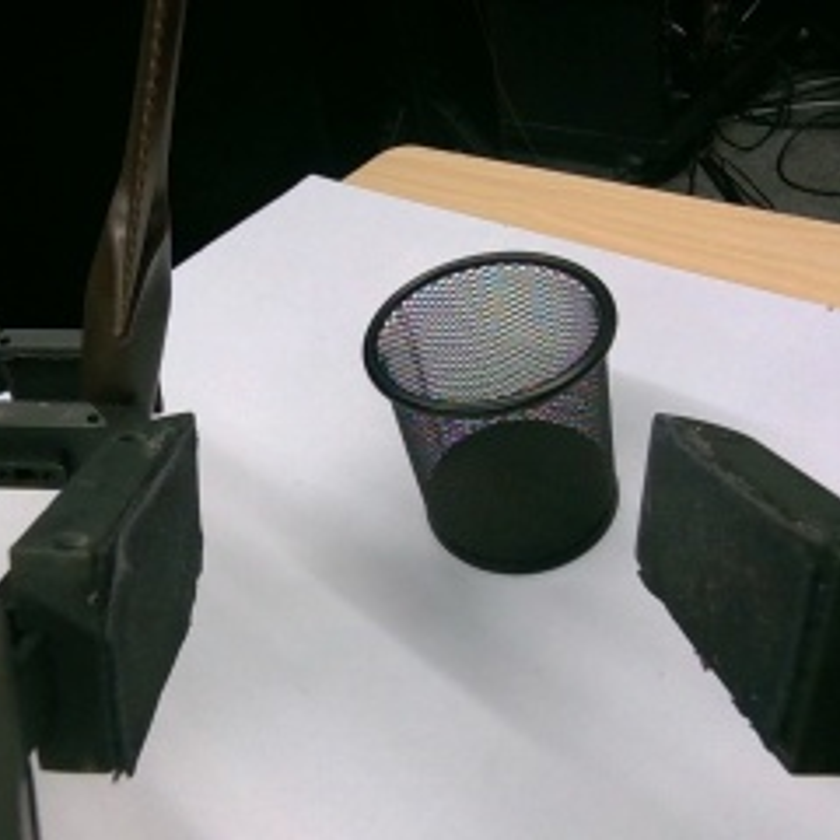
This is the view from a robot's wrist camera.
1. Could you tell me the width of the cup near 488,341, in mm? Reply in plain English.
From the image, the width of the cup near 488,341 is estimated at 74mm.
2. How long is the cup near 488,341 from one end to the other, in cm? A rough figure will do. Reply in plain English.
The estimate for the length of the cup near 488,341 is 13cm.
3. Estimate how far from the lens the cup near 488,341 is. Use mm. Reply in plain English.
Looking through the camera, the cup near 488,341 is about 321mm away.
